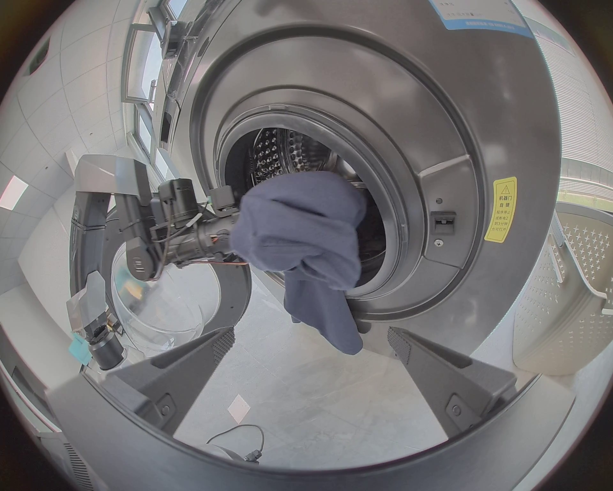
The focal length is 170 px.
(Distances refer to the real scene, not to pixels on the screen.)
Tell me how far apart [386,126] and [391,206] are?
0.220 feet

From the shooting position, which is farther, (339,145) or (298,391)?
(298,391)

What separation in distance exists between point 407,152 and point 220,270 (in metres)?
0.403

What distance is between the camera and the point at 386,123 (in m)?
0.095

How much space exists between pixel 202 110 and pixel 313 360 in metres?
0.700

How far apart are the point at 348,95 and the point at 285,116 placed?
61 mm

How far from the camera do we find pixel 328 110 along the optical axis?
11.0 cm

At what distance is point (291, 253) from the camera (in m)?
0.159

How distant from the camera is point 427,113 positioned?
73mm

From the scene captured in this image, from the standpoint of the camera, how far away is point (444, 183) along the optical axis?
9.8 cm

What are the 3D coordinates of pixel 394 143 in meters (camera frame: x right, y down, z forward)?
(0.065, -0.076, 0.102)

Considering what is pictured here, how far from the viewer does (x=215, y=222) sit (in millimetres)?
211

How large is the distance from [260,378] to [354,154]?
73.5 cm

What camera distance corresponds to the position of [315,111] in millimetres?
114

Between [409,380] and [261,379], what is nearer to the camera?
[409,380]

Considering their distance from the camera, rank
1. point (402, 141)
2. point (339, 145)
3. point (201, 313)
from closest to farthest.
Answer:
point (402, 141), point (339, 145), point (201, 313)

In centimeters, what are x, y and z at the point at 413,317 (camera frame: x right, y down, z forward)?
(16.8, 11.5, 22.0)

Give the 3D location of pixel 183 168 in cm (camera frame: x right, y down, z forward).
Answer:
(-29.5, -18.2, 31.7)

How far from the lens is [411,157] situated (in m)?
0.102

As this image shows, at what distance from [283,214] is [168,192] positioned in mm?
172

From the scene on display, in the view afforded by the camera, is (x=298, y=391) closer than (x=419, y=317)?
No

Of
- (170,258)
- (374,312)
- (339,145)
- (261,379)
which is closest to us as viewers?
(339,145)

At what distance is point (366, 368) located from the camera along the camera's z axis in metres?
0.413
